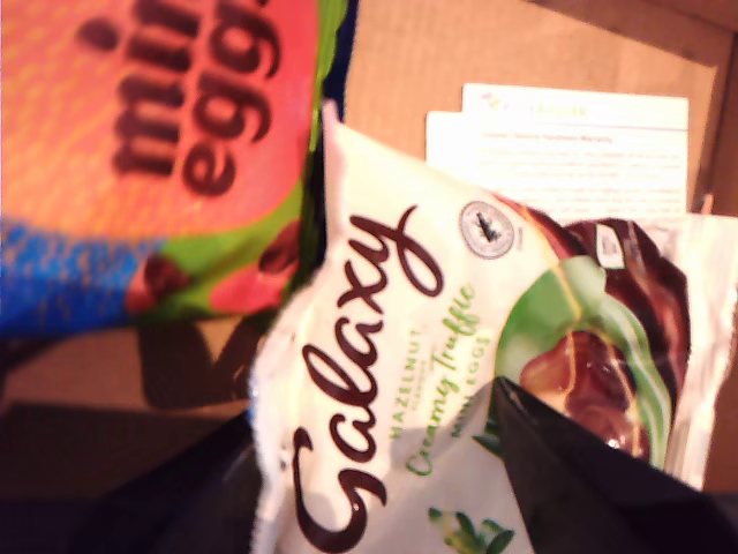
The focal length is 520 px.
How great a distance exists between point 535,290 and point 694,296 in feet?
0.278

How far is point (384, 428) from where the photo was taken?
0.376 feet

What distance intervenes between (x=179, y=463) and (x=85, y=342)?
5.3 cm

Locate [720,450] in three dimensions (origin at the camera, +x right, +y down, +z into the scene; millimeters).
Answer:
(122, 60, 186)

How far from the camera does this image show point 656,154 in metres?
0.169

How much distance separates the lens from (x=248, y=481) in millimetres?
100

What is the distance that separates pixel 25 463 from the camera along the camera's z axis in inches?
4.93

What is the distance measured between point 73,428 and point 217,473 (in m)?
0.062

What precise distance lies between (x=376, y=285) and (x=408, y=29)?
7.6 centimetres

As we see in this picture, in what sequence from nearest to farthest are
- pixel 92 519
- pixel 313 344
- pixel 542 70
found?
pixel 92 519
pixel 313 344
pixel 542 70

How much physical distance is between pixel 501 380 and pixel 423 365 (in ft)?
0.075

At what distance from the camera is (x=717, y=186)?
0.177 metres

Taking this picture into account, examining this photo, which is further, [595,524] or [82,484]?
[82,484]

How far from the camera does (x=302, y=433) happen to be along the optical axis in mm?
107

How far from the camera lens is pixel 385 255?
0.374 ft

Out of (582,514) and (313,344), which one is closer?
(582,514)

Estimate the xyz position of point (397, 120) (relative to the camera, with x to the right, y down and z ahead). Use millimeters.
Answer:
(6, -45, 144)

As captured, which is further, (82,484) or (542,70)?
(542,70)

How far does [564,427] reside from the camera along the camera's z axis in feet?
0.336

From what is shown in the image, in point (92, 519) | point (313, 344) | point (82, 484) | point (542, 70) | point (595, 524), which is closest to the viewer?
point (92, 519)

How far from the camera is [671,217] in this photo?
0.173 meters

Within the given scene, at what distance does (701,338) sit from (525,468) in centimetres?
10.9

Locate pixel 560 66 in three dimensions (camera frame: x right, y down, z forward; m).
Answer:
(0.055, -0.065, 0.157)
